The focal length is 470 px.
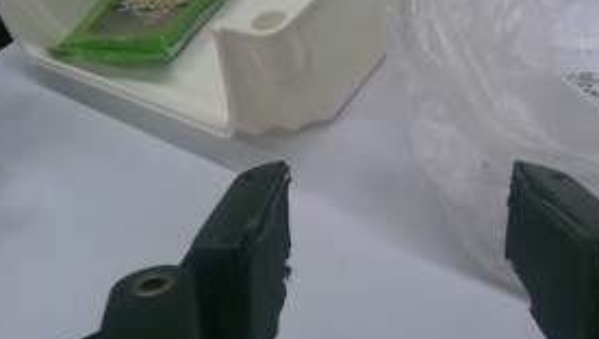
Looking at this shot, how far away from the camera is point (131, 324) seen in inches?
2.48

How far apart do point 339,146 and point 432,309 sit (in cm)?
10.4

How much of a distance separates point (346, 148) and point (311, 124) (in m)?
0.030

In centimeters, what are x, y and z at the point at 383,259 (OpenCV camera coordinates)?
(3.8, 4.1, 20.9)

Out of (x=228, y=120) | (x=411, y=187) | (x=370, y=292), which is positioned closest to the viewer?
(x=370, y=292)

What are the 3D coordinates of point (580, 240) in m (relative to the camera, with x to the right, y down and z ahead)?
(0.043, 0.011, 0.068)

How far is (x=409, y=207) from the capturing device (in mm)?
221

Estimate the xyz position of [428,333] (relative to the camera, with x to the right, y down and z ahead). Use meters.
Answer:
(0.052, 0.066, 0.183)

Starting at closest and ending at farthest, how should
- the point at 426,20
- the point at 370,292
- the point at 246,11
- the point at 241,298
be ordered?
the point at 241,298 < the point at 426,20 < the point at 370,292 < the point at 246,11

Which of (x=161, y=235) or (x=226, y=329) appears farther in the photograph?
(x=161, y=235)

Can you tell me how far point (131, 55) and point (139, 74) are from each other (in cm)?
1.4

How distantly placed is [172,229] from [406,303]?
131 millimetres

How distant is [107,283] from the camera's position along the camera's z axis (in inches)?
9.79

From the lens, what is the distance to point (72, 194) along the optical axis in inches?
11.72

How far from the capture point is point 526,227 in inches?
3.36

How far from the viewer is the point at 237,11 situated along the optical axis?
37.5 centimetres

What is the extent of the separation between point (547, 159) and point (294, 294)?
123 millimetres

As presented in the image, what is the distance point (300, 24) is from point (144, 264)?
0.465ft

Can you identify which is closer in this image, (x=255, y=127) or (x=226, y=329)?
(x=226, y=329)

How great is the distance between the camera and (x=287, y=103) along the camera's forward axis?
24.9 cm

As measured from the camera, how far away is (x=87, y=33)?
38.0 cm

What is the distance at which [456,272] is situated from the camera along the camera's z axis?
0.194 metres

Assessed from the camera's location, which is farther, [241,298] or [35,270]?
[35,270]
